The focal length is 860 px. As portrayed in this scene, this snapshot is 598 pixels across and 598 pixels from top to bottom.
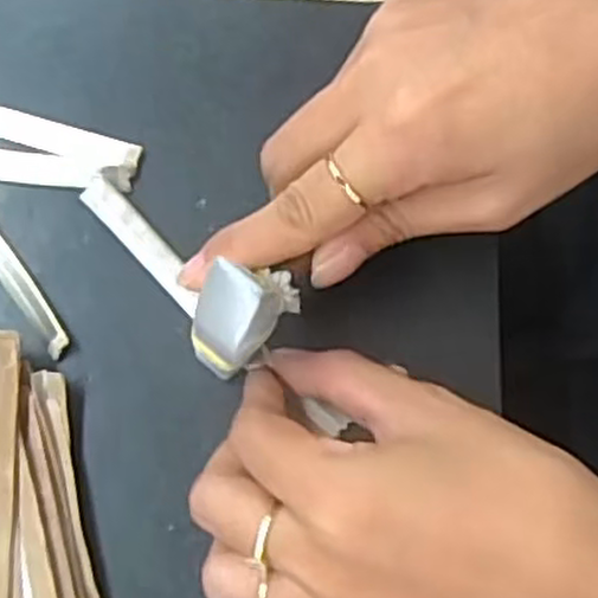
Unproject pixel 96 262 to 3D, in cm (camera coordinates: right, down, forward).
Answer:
(-7.3, -1.3, 30.2)

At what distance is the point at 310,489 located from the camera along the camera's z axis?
23.2cm

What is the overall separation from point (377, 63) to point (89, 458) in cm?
16.0

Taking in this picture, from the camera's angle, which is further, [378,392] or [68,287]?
[68,287]

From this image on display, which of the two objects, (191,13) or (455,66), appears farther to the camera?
(191,13)

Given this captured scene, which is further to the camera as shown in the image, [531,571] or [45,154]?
[45,154]

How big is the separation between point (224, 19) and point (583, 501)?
0.705 feet

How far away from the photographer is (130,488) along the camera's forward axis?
288mm

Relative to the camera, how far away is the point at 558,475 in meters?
0.24

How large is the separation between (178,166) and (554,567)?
18.3 centimetres

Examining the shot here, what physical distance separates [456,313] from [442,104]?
0.11 metres

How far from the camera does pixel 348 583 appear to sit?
232mm

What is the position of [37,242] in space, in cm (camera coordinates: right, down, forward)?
(-9.5, -2.1, 30.3)

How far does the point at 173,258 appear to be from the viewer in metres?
0.30

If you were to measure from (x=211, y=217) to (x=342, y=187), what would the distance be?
0.280 feet

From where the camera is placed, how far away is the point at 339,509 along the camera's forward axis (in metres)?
0.23

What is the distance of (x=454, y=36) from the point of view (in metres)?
0.24

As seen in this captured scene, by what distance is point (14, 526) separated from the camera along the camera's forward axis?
10.38 inches

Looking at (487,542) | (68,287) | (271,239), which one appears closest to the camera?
(487,542)

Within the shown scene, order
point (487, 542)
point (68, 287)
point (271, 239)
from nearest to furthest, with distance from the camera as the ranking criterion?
point (487, 542) < point (271, 239) < point (68, 287)

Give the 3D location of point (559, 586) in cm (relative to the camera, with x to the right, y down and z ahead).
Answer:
(6.8, 7.5, 23.1)

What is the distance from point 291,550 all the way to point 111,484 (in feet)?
0.26

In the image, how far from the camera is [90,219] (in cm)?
30.4
